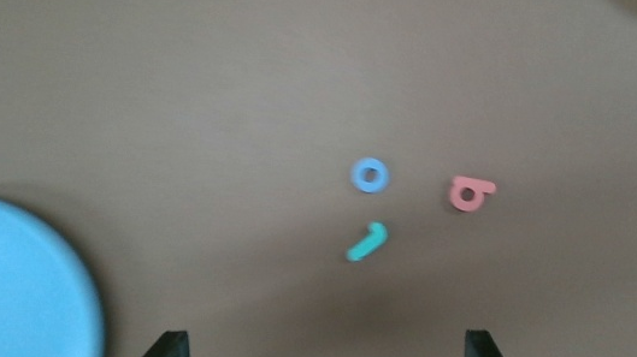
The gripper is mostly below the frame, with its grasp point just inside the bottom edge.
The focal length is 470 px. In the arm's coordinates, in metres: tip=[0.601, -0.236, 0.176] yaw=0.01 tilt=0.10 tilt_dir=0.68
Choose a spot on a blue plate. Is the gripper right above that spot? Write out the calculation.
Blue plate: pixel (36, 335)
Where the gripper would land: (324, 243)
Error right in the image: about -0.199 m
Error up in the image: about -0.056 m
Image right, in the arm's axes = (cos(yaw), sin(yaw)) = (cos(0.01), sin(0.01)) = (1.000, 0.010)
Image up, in the arm's axes = (-sin(yaw), cos(yaw)) = (-0.010, 1.000)
Move = error right * image right + error up * image up = -0.199 * (1.000, 0.010) + (-0.056) * (-0.010, 1.000) = (-0.198, -0.058) m
New position = tip + move = (0.601, -0.236) + (-0.198, -0.058) = (0.403, -0.294) m
Length of the move = sqrt((-0.198)^2 + (-0.058)^2) = 0.206 m
Lined up (within 0.02 m)? 0.206 >= 0.02, so no
